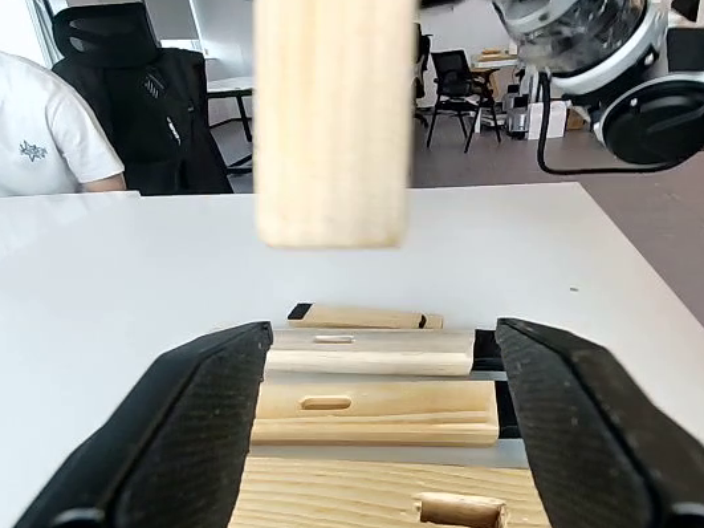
Checking the surface at (538, 309) against the surface at (333, 461), the farther from the camera turns out to be the surface at (538, 309).
The straight-line distance between the surface at (249, 364) and the surface at (45, 279) is 51.4 centimetres.
Depth-wise, of the surface at (305, 36) and the surface at (45, 279), the nearer is the surface at (305, 36).
The z-distance from the camera to the surface at (553, 15) is 23.0 centimetres.
Taking depth into account, the surface at (553, 15) and the surface at (305, 36) are 19.2 centimetres apart.
Between the surface at (249, 364) and the surface at (316, 488), the greater distance from the camera belongs to the surface at (316, 488).
